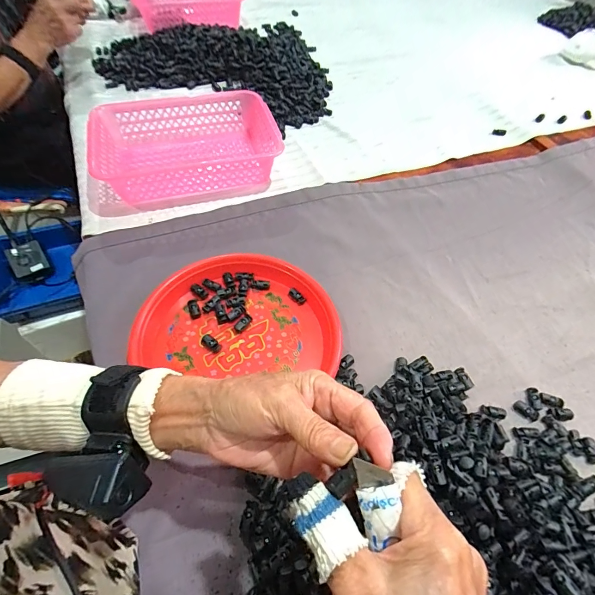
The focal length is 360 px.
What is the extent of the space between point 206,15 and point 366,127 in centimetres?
65.6

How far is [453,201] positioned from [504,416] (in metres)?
0.400

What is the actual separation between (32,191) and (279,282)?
832 millimetres

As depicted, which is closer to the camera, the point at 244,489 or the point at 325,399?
the point at 325,399

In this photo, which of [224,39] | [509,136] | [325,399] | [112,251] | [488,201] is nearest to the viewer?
[325,399]

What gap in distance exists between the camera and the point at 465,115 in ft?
2.689

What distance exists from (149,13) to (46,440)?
3.966 feet

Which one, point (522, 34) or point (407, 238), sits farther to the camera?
point (522, 34)

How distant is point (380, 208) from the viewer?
639mm

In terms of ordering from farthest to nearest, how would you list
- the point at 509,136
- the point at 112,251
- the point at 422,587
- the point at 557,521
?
1. the point at 509,136
2. the point at 112,251
3. the point at 557,521
4. the point at 422,587

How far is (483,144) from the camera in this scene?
0.777 metres

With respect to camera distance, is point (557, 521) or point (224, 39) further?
point (224, 39)

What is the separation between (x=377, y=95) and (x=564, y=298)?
24.27 inches

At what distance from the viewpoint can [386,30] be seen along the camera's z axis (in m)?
1.109

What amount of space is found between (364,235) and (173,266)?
30.9 cm

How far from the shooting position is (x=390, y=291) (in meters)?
0.531

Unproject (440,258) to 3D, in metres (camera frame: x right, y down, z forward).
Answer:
(0.232, -0.062, 0.575)

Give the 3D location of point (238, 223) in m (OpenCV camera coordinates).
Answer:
(-0.100, -0.125, 0.600)

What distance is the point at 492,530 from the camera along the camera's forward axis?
0.321m

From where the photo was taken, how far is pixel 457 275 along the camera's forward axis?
55.9 cm

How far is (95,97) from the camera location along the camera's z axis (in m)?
0.815

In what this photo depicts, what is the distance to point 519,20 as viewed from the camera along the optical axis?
116.8 cm

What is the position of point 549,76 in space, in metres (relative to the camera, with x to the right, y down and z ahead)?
(0.676, -0.592, 0.954)
